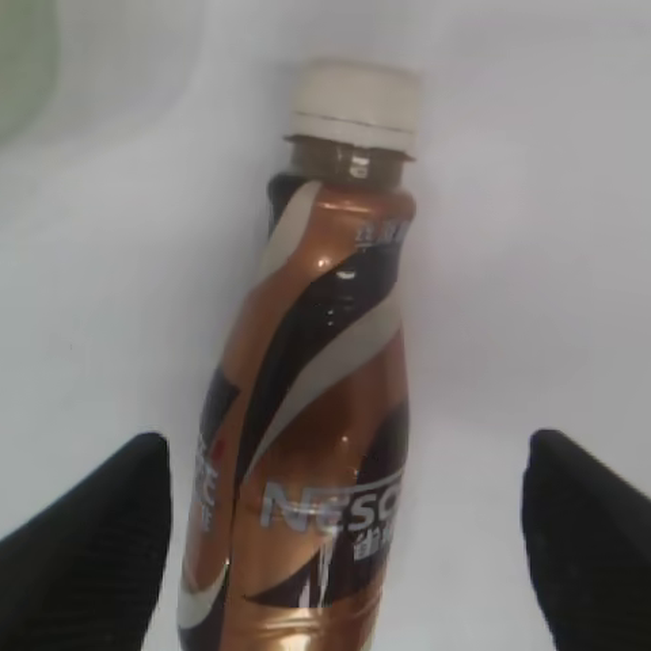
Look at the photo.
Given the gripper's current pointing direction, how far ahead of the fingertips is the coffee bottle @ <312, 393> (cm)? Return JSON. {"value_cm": 3.7}
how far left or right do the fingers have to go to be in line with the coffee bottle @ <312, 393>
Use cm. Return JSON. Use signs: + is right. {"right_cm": -0.8}
